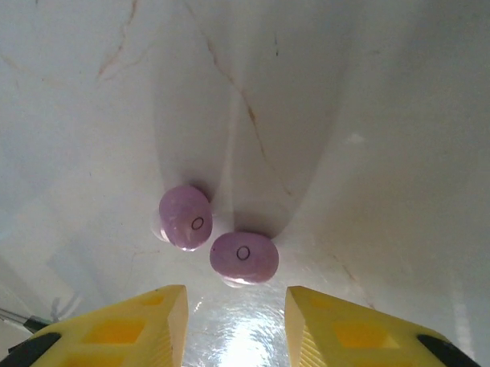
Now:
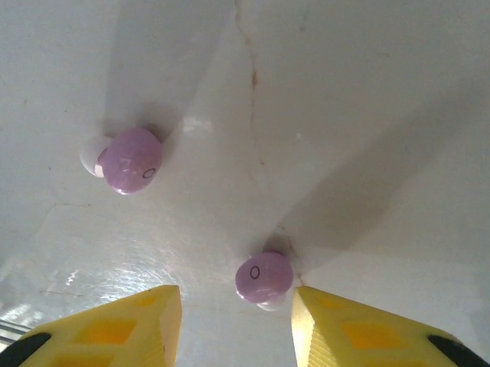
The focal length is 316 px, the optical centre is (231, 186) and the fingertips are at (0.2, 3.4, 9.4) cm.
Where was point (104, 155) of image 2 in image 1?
[160, 217]
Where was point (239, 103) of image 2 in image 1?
[248, 140]
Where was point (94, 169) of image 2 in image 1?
[160, 233]
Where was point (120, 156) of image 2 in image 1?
[169, 215]
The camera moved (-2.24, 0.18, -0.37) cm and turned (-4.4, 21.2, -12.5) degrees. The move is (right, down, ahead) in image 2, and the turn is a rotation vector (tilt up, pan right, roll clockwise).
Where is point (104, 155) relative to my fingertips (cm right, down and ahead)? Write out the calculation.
Match in image 1: (160, 217)
Lens distortion: small
Without the rotation = (160, 217) rotated by (4.4, -21.2, 12.5) degrees = (17, 163)
Shift in x = 17 − 104 = -87 px
Pixels from centre = 17 − 231 = -214 px
Depth = (focal length × move right − pixels from centre × move ahead) / shift = (316 × (-2.24) − (-214) × (-0.37)) / (-87) = (-707.84 − 79.18) / (-87) = -787.02 / (-87) = 9.0 cm
Right of the camera = (x − centre x) × depth / focal length = (104 − 231) × 9.0 / 316 = -3.6 cm
Down from the camera = (y − centre y) × depth / focal length = (155 − 186) × 9.0 / 316 = -0.9 cm
Offset = (right, down, depth) − fingertips = (-3.6, -0.9, 9.0) − (0.2, 3.4, 9.4) = (-3.8, -4.3, -0.4) cm
Between the fingers? no
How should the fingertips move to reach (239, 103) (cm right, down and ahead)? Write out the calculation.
Match in image 1: (248, 140)
Lens distortion: small
Without the rotation = (248, 140) rotated by (4.4, -21.2, 12.5) degrees = (141, 104)
Shift in x = 141 − 239 = -98 px
Pixels from centre = 141 − 231 = -90 px
Depth = (focal length × move right − pixels from centre × move ahead) / shift = (316 × (-2.24) − (-90) × (-0.37)) / (-98) = (-707.84 − 33.3) / (-98) = -741.14 / (-98) = 7.6 cm
Right of the camera = (x − centre x) × depth / focal length = (239 − 231) × 7.6 / 316 = 0.2 cm
Down from the camera = (y − centre y) × depth / focal length = (103 − 186) × 7.6 / 316 = -2.0 cm
Offset = (right, down, depth) − fingertips = (0.2, -2.0, 7.6) − (0.2, 3.4, 9.4) = (0.0, -5.4, -1.8) cm
Between the fingers? no
